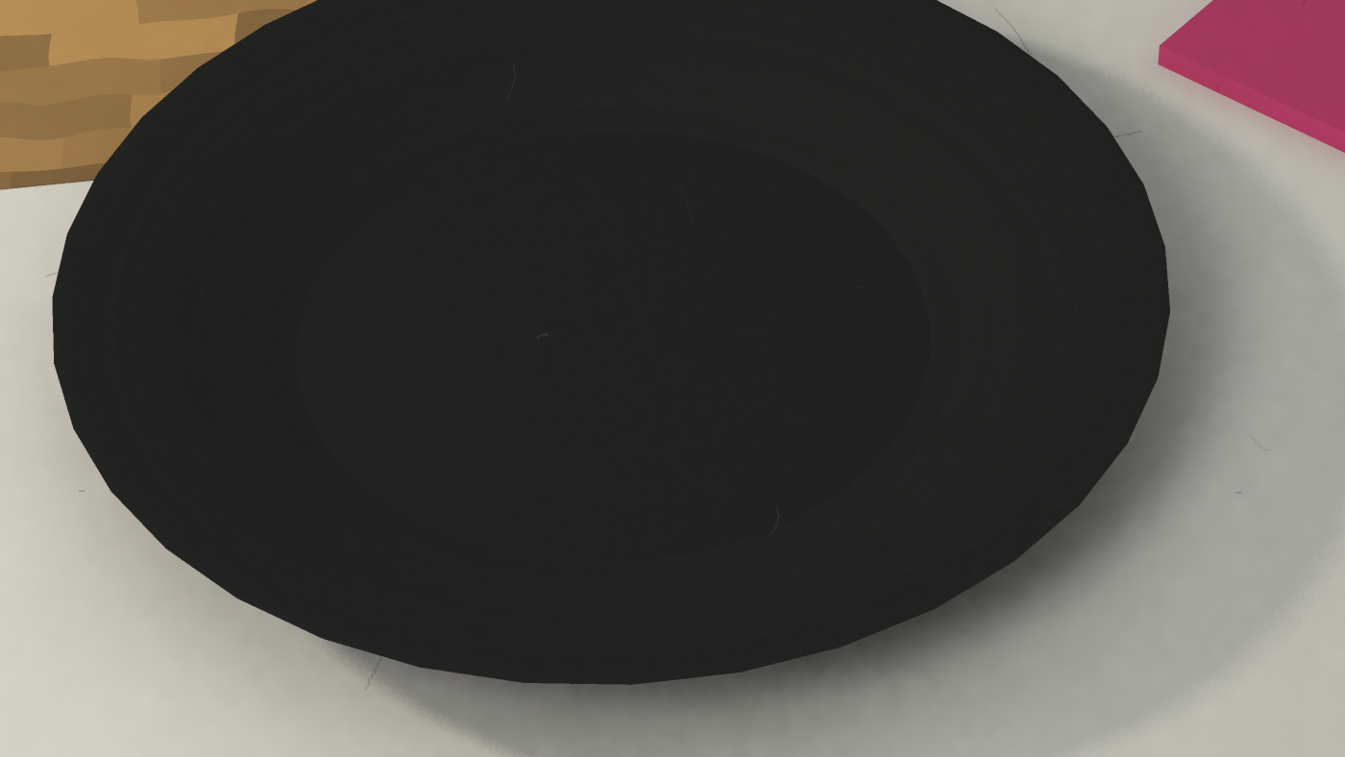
point 429,9 distance from lens = 103 centimetres
depth of the plate at 609,325 = 96 centimetres
true distance point 990,498 to the plate at 609,325 = 12 centimetres
point 861,209–point 346,476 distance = 16 centimetres
